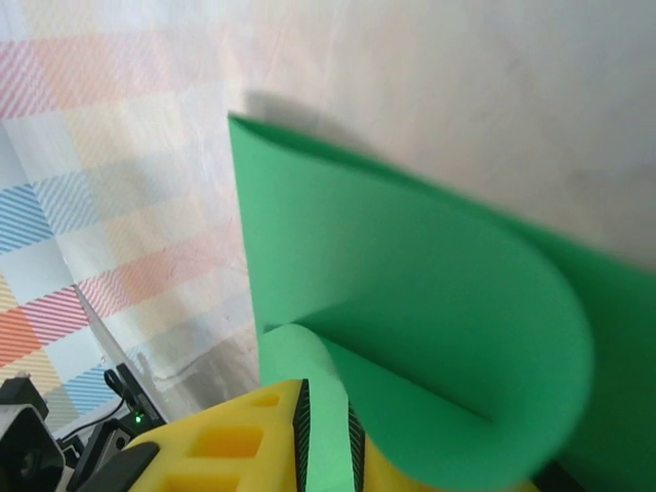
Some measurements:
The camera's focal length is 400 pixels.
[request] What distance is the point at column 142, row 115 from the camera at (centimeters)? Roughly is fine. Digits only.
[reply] 13
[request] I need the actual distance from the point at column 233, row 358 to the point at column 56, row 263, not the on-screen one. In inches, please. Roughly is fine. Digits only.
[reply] 23
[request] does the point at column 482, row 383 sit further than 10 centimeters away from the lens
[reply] No
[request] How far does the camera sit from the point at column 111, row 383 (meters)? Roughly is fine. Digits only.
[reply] 0.48
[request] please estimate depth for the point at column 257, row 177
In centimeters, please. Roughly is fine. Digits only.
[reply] 9
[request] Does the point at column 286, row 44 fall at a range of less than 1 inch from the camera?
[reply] No
